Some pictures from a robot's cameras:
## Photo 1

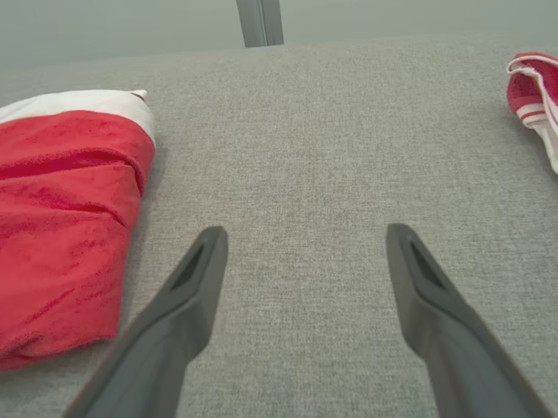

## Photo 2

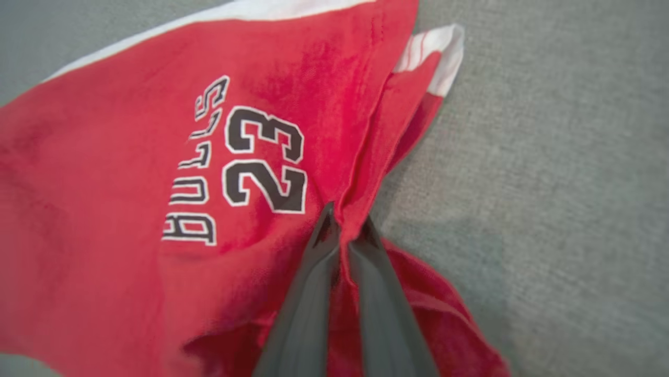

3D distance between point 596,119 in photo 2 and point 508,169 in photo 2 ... 1.5 inches
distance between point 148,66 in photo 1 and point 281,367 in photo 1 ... 13.4 inches
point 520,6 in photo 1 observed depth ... 25.8 inches
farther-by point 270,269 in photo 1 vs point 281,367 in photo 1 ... 1.2 inches
